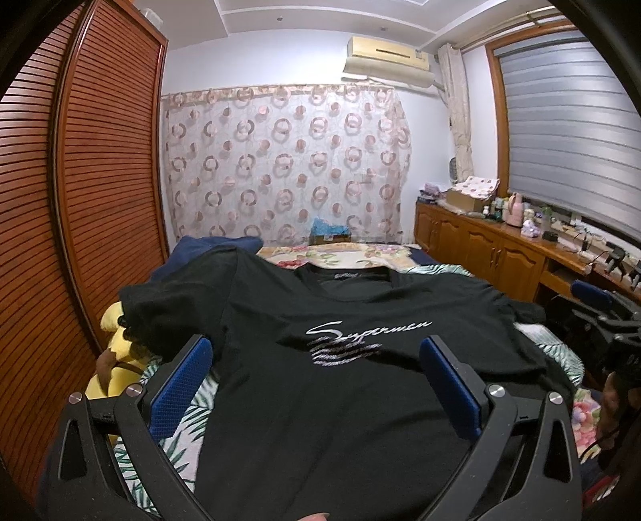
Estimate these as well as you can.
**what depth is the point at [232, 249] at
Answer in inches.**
It's 16.9 in away.

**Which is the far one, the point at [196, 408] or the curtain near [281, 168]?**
I'd go with the curtain near [281, 168].

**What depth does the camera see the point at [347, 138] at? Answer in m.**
Roughly 1.987 m from the viewpoint.

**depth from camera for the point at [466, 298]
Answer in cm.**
Somewhere near 43.0 cm.

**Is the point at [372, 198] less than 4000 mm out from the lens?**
Yes

